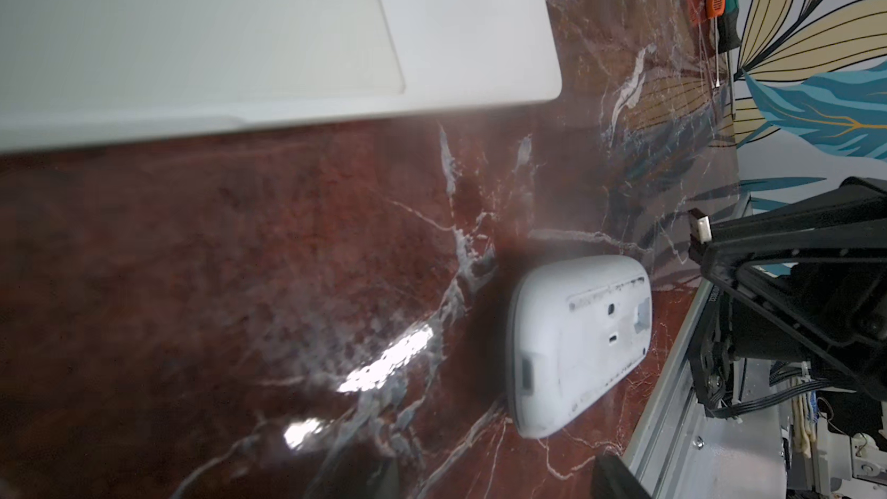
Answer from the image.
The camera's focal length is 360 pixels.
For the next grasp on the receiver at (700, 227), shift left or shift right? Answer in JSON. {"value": "right"}
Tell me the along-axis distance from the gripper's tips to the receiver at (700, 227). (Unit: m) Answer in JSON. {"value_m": 0.089}
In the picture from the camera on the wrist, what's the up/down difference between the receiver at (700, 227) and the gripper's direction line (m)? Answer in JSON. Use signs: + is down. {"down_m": -0.030}
